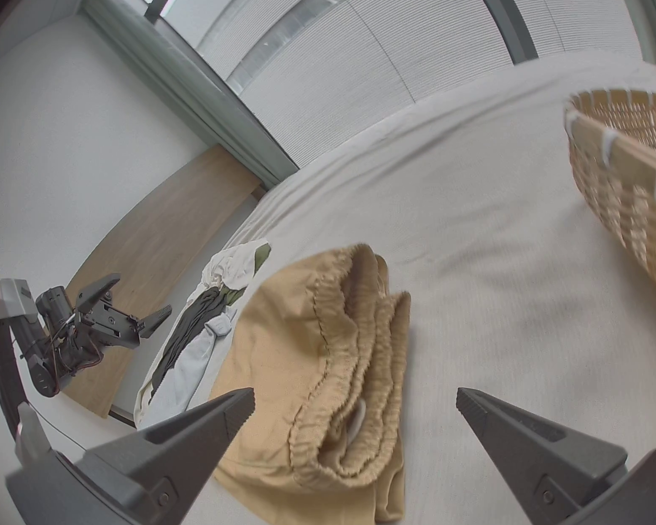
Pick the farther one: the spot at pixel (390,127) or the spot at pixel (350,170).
spot at pixel (390,127)

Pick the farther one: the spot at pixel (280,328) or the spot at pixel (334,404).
spot at pixel (280,328)

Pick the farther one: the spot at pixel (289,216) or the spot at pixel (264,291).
spot at pixel (289,216)

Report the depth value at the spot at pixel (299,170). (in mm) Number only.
1254

